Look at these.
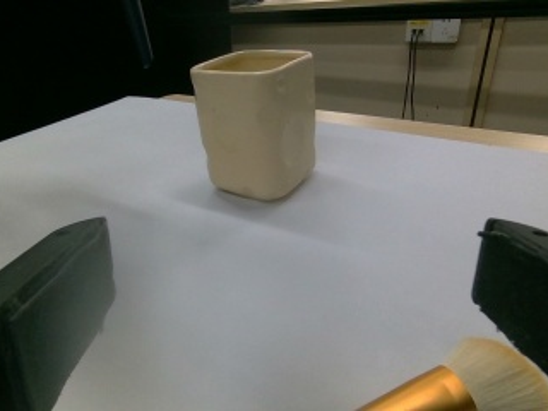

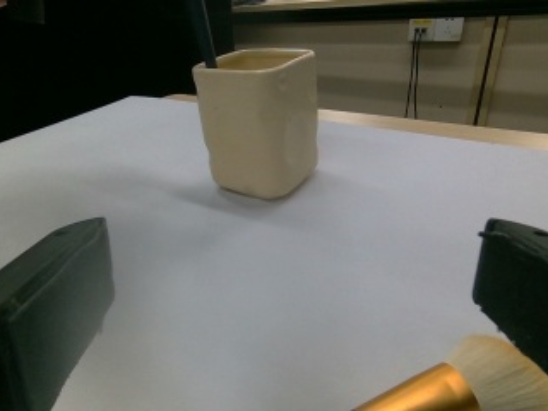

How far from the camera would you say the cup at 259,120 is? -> 27.5 cm.
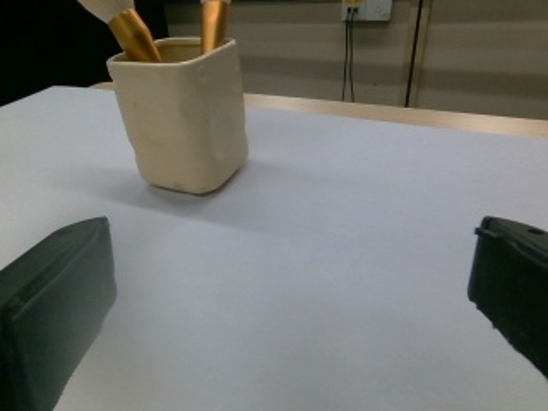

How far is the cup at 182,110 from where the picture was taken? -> 26.2 cm.
